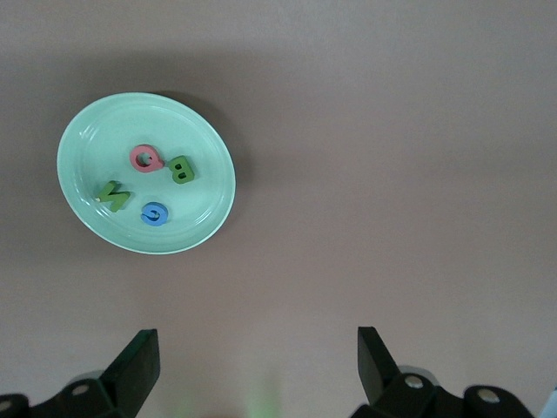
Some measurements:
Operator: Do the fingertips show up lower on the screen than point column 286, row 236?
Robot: yes
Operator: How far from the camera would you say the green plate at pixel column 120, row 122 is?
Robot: 0.375 meters
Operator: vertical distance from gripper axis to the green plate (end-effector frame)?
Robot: 0.133 meters up
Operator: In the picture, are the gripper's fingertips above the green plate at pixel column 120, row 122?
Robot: no
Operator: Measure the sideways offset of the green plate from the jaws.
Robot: 0.166 meters left
